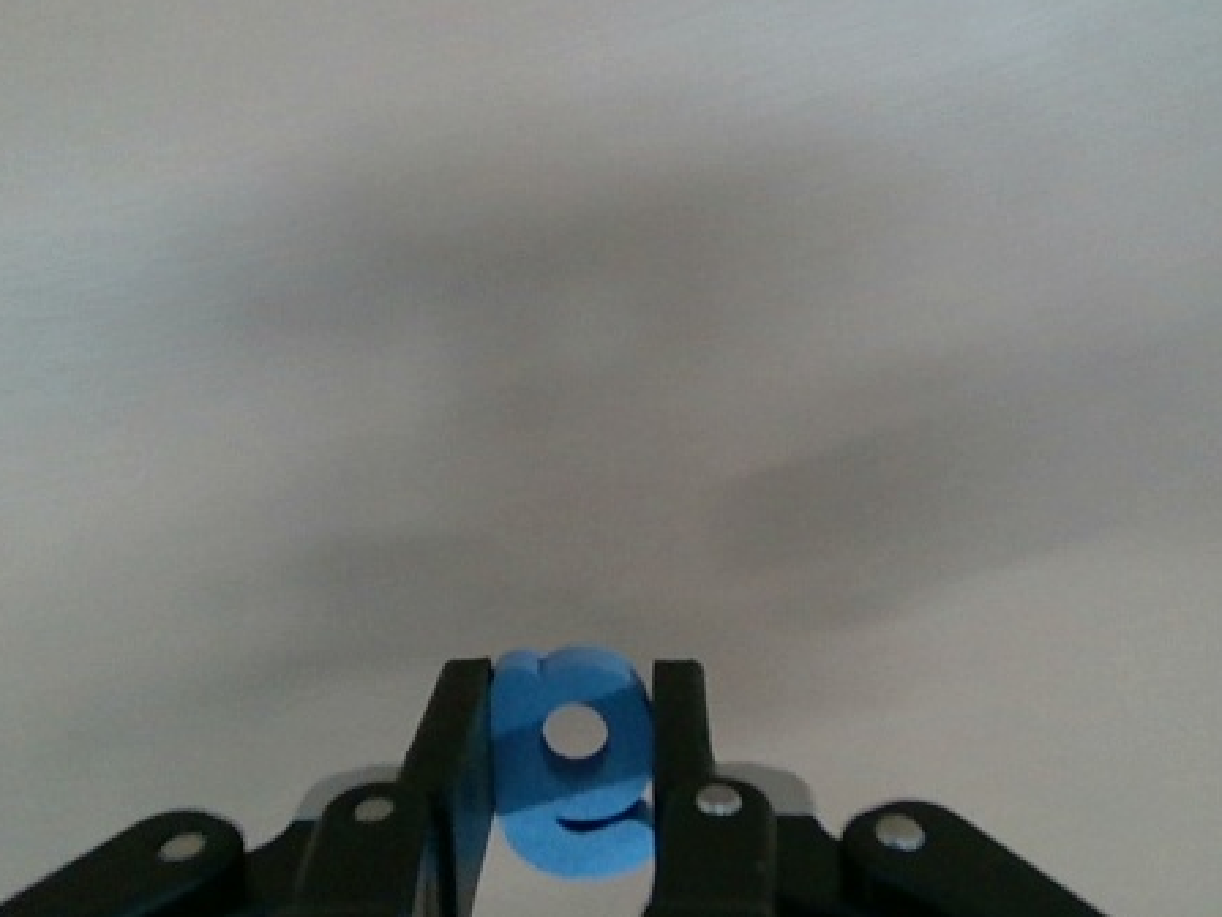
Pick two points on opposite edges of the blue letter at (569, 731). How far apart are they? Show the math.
Real span: about 3.3 cm
Endpoints: (568, 648), (573, 877)
Span in the image = sqrt((573 - 568)^2 + (877 - 648)^2) = 229 px
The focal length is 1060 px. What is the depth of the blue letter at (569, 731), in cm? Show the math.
Distance from the camera = focal length * real span / span in the image = 1060 * 3.3 / 229 = 15.3 cm
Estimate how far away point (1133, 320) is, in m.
0.192
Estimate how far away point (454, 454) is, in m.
0.208
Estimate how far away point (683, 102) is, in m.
0.191
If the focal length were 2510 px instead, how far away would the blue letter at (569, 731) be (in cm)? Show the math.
Distance from the camera = focal length * real span / span in the image = 2510 * 3.3 / 229 = 36.2 cm
